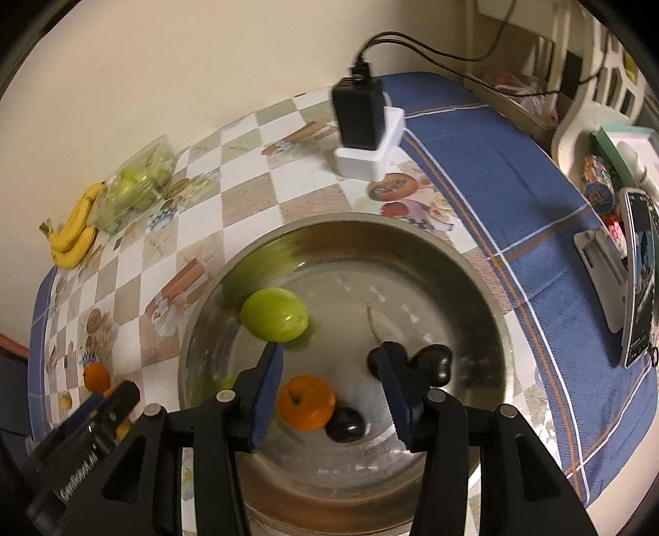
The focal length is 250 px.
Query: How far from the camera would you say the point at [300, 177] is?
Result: 25.9cm.
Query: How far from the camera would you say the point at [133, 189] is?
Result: 28.0cm.
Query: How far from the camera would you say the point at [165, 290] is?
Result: 23.7cm.
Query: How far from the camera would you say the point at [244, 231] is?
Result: 24.4cm.
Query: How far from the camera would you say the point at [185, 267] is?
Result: 24.2cm.
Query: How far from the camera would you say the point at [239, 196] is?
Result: 26.7cm.
